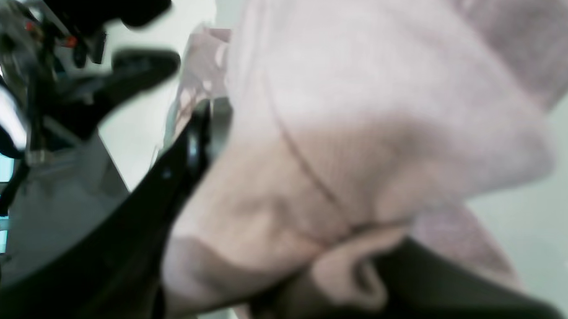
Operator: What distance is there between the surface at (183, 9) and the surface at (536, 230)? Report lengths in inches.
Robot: 15.0in
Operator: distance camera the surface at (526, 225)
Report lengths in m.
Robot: 0.164m
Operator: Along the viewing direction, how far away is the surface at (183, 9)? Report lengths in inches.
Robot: 15.1in
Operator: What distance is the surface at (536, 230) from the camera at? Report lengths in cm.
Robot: 16.2cm
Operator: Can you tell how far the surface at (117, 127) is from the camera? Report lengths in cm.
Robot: 50.6cm
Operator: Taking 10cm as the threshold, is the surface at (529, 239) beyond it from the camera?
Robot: yes
